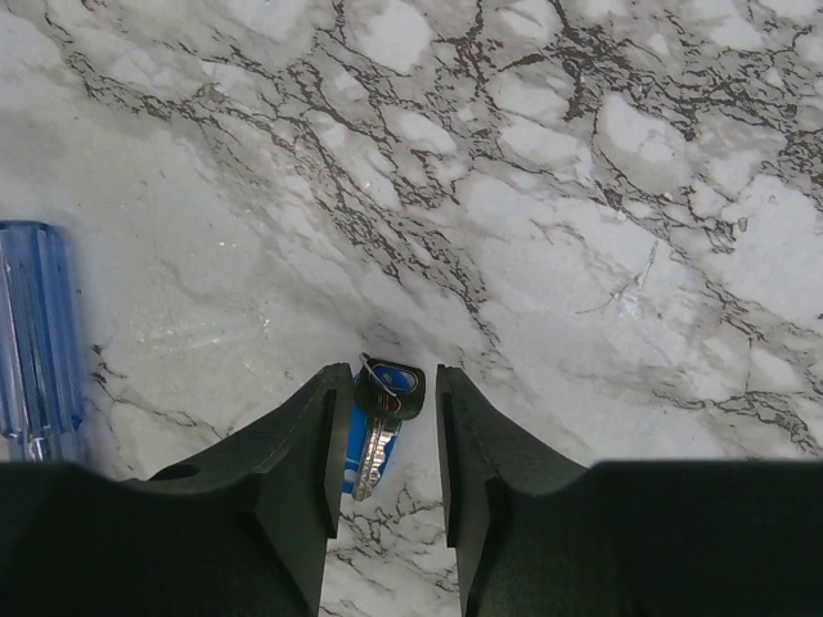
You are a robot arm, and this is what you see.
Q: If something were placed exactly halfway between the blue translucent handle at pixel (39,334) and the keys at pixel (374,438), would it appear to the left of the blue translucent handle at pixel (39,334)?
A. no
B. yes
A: A
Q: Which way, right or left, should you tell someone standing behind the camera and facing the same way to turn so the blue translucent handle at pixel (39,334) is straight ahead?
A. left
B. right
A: A
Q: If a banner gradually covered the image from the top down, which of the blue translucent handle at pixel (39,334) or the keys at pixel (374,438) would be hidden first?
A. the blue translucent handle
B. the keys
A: A
